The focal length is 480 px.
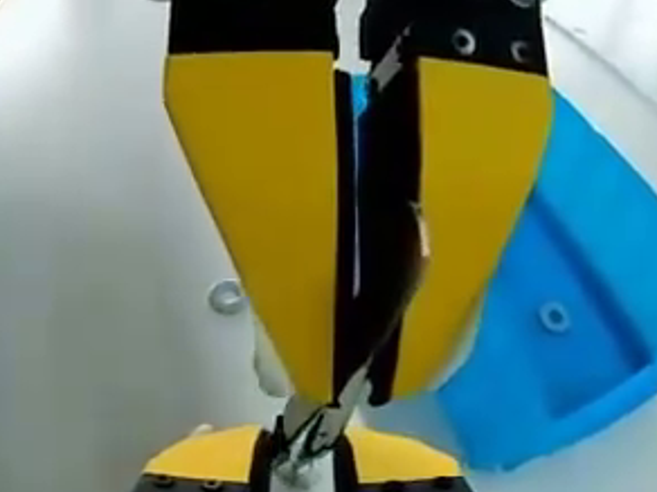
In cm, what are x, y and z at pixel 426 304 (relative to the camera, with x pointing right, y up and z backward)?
(1.3, -0.8, -6.1)

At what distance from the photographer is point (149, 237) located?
0.197 metres

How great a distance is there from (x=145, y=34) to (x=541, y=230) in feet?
1.016

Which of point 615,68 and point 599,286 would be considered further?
point 615,68

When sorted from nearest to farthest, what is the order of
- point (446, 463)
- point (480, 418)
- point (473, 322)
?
point (473, 322) → point (446, 463) → point (480, 418)

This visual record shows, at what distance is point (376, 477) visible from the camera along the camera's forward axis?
82 mm

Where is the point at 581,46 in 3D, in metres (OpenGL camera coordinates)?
(0.265, 0.202, -0.412)

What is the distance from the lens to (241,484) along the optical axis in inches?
3.08

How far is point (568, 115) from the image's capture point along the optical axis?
211mm

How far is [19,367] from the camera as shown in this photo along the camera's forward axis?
0.486 feet

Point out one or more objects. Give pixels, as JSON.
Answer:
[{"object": "tweezers", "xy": [309, 434]}]

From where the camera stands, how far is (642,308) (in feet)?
0.594

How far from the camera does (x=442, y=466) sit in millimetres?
85

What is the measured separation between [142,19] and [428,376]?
0.386 m

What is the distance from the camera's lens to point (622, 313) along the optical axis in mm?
189

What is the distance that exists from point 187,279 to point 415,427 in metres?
0.104
